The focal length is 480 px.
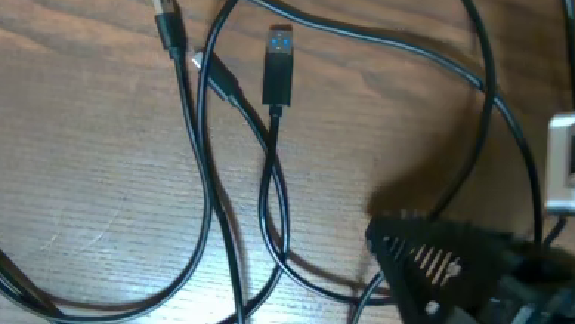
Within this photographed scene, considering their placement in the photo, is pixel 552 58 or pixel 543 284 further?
pixel 552 58

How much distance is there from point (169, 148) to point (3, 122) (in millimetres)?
86

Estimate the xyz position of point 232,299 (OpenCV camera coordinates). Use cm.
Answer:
(-3.2, 8.0, 27.6)

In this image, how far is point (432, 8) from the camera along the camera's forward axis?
0.27 m

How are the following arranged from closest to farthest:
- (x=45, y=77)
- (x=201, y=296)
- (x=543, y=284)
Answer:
1. (x=543, y=284)
2. (x=45, y=77)
3. (x=201, y=296)

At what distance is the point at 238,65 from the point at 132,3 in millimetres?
62

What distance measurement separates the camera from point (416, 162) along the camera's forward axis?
0.910 ft

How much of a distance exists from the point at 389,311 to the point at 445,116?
121mm

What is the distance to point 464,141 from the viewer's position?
27.9 centimetres

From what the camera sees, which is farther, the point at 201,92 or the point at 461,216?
the point at 461,216

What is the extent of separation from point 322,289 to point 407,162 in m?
0.09

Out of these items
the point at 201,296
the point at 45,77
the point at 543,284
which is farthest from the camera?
the point at 201,296

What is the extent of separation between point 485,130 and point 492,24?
59 millimetres

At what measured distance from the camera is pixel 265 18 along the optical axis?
26.0 cm

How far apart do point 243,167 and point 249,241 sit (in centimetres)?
4.3

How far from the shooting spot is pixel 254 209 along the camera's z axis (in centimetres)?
27.2

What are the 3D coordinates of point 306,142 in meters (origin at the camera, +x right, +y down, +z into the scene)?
(0.011, -0.010, 0.270)

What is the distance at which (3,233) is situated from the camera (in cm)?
26.0

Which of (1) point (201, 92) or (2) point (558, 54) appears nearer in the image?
(1) point (201, 92)

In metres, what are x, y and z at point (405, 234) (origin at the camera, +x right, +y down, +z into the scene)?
(0.058, 0.036, 0.233)

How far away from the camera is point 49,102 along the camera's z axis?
25.4 cm

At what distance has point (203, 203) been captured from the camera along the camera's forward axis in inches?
10.55

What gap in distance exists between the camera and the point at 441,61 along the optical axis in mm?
270
